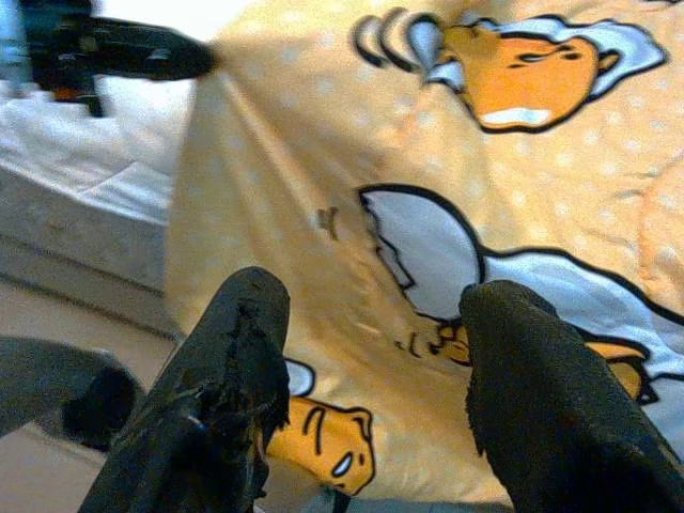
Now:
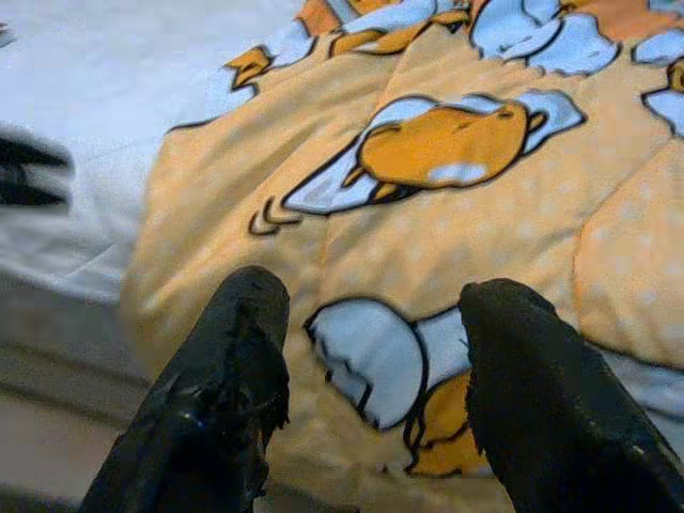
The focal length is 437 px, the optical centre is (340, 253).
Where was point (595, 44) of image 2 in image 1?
out of view
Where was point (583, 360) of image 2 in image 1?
on the gripper
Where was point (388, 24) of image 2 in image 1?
out of view
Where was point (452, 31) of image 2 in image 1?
out of view
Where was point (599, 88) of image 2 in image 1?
[681, 24]
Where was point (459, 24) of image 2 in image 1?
out of view
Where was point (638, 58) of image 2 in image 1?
out of view
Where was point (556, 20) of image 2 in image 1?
out of view
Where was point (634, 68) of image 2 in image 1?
out of view
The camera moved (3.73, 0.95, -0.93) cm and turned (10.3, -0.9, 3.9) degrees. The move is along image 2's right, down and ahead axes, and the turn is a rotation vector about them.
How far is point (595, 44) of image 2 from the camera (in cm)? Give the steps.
Match in image 1: out of view, so can't triangulate
Depth ≈ 42.2 cm
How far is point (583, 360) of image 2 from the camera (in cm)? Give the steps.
Match in image 1: it moves with the camera, so can't triangulate
Depth ≈ 6.7 cm
